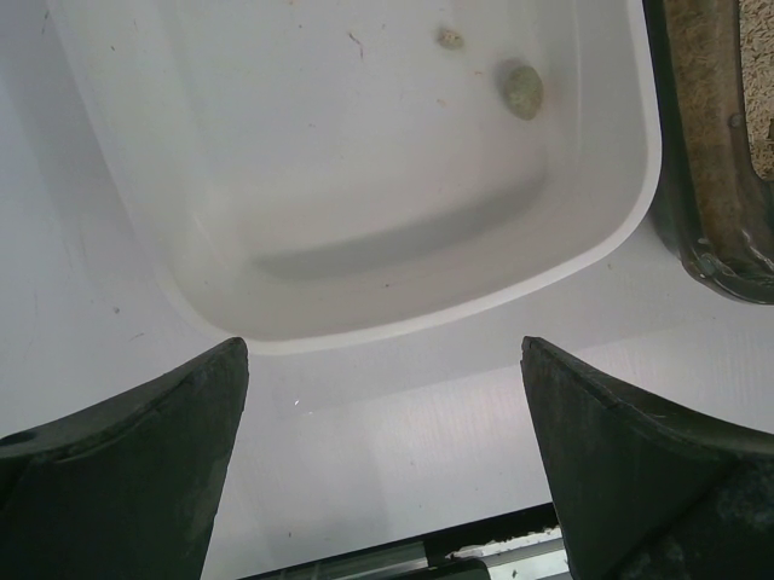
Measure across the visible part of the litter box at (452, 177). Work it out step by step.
True size ≈ 27.8 cm
Edges: (114, 177), (657, 177)
Size in pixels = 657 - 114 = 543 px
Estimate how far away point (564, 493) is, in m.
0.114
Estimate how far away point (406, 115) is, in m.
0.310
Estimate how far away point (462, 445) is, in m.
0.342
